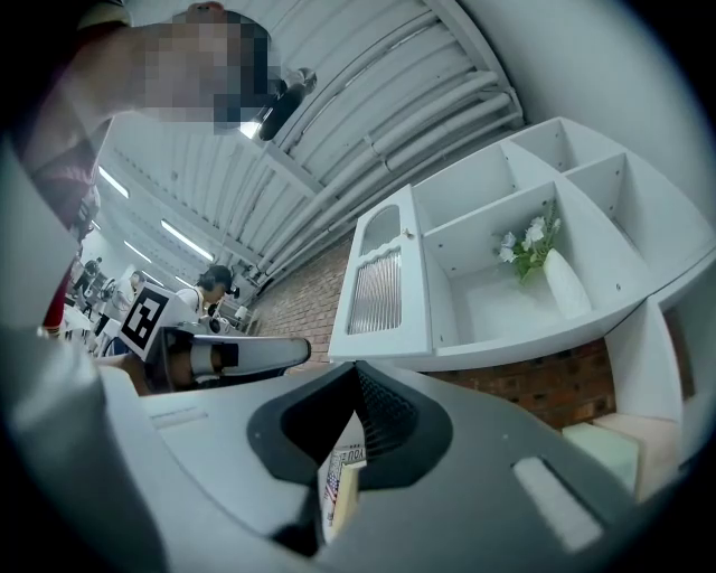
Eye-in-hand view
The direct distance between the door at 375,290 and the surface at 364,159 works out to 106.7 centimeters.
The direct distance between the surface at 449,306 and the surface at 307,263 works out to 187.6 centimeters.
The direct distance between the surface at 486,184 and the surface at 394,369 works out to 78.4 centimeters.
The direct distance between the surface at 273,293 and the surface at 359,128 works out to 242.7 centimeters.
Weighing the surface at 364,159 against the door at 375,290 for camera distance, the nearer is the door at 375,290.
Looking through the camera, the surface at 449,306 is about 47.0 centimeters away.
